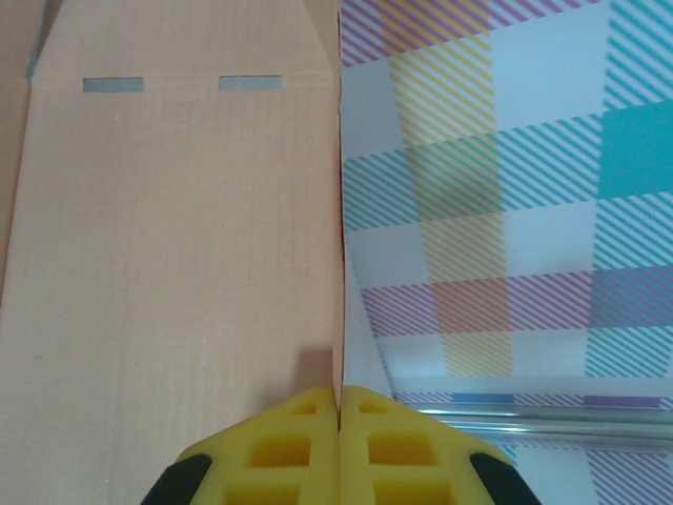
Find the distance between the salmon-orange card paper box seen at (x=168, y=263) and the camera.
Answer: Around 13.4 centimeters
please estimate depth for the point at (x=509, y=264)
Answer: Around 46.6 centimeters
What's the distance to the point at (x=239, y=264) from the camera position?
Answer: Around 13.5 centimeters
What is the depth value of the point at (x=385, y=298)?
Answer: Around 53.4 centimeters
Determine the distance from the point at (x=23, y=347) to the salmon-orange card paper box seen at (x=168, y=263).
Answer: Around 4.9 centimeters
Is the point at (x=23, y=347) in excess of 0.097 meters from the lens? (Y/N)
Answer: Y
